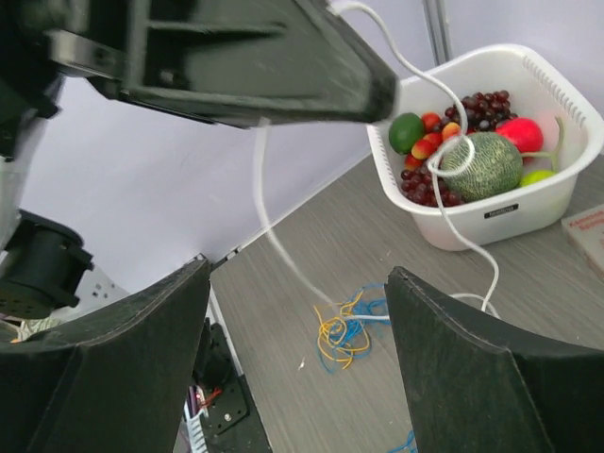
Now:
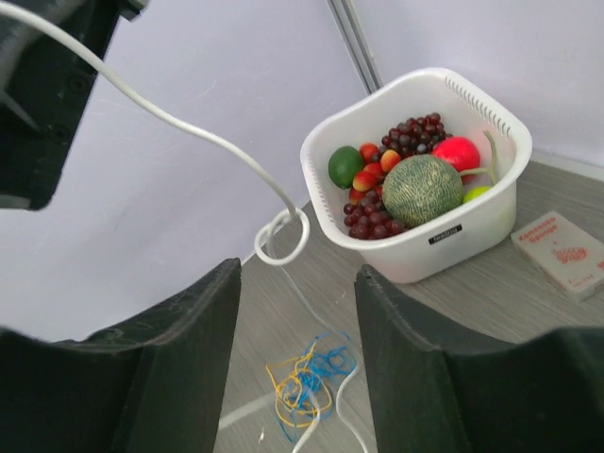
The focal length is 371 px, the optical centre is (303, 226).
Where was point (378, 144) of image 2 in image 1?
[441, 115]
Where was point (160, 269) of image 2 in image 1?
[215, 207]
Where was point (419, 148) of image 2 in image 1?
[482, 124]
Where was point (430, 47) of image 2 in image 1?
[513, 22]
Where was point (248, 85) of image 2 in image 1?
hidden
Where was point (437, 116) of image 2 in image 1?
[505, 94]
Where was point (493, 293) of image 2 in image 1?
[533, 270]
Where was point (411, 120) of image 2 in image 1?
[479, 95]
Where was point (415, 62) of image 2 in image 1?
[493, 35]
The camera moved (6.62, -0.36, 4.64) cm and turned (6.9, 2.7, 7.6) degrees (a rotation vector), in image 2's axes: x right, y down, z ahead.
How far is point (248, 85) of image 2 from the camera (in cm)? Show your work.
In image 1: hidden, so can't triangulate
Estimated depth ≈ 70.6 cm
